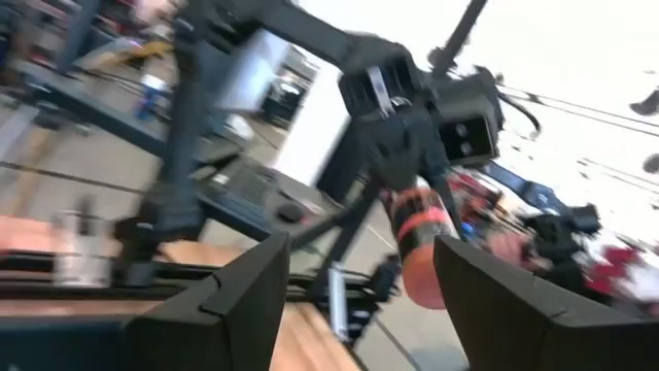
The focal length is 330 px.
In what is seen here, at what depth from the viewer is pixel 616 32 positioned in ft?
9.35

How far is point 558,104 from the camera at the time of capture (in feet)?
12.68

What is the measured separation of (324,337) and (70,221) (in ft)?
1.57

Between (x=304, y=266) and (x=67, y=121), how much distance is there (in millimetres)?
654

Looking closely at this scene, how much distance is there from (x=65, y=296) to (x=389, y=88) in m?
0.47

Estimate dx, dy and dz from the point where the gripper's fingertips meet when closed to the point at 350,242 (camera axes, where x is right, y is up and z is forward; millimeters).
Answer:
(27, -92, 580)

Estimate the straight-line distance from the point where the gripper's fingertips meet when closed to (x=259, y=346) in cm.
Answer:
4.5

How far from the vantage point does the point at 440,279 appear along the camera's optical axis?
0.10 m

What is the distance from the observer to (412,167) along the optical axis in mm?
264

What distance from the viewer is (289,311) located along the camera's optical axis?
65.3cm

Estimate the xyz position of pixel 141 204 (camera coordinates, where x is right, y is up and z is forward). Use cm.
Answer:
(-26.1, -2.2, 45.4)

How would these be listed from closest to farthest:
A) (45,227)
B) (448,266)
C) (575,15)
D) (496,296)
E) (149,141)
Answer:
(496,296)
(448,266)
(45,227)
(149,141)
(575,15)

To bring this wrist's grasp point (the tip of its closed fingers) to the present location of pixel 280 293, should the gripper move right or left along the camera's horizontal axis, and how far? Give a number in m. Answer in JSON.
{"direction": "left", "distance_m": 0.025}

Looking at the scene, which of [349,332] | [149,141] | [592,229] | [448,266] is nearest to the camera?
[448,266]

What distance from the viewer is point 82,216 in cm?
54.8

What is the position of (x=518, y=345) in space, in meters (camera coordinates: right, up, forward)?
(0.037, -0.031, 0.066)

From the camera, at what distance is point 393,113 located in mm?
275

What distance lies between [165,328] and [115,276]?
0.53m

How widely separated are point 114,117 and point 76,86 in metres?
0.15

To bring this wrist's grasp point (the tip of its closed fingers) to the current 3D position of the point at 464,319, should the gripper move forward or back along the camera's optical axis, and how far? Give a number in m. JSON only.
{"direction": "back", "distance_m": 0.023}

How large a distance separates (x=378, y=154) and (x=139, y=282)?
1.362 feet

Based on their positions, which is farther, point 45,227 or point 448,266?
point 45,227

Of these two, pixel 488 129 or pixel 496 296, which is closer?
pixel 496 296

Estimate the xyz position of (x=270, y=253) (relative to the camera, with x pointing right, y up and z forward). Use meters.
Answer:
(-0.017, -0.017, 0.089)

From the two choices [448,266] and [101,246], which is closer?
[448,266]

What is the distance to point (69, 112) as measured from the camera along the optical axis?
75.9cm

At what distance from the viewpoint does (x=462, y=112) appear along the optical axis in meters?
0.30
